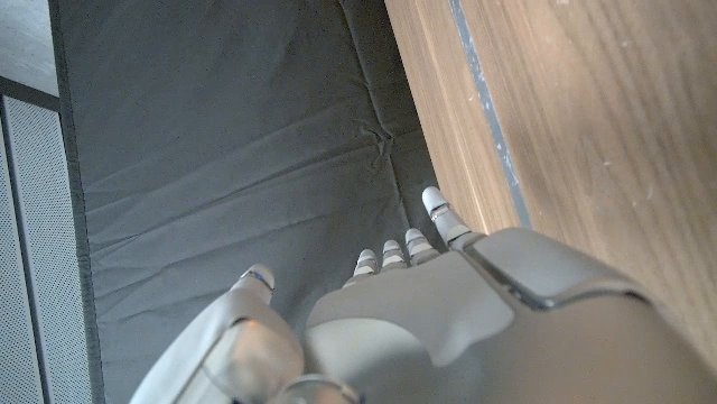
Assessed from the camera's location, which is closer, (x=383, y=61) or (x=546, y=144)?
(x=546, y=144)

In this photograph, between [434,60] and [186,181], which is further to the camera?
[186,181]

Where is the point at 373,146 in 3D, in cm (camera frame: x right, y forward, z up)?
(4.4, 53.7, 12.3)

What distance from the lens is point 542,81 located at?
16.2 cm

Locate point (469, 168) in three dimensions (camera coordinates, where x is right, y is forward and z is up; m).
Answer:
(0.148, 0.317, 0.046)

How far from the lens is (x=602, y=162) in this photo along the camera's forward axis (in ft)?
0.447

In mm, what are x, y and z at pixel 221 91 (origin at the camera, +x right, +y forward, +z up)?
(-308, 582, 250)

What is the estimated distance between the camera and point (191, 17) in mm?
620

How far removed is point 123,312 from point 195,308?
0.177 meters

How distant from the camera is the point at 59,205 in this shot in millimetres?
620

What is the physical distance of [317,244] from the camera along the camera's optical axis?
531mm

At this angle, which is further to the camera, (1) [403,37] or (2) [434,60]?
(1) [403,37]

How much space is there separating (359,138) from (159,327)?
57.7 centimetres

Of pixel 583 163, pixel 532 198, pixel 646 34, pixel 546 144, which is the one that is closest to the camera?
pixel 646 34

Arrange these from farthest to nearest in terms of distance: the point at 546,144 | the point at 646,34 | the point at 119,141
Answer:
the point at 119,141 → the point at 546,144 → the point at 646,34

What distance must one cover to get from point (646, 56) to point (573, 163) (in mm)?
63

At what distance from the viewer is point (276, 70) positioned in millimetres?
562

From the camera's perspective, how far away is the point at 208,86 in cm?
58.9

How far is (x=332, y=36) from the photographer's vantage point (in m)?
0.551

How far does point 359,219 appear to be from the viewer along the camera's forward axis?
531 millimetres

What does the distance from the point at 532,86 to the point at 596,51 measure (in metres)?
0.050

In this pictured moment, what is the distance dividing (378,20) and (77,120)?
80.3cm

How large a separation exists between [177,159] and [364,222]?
1.503 feet
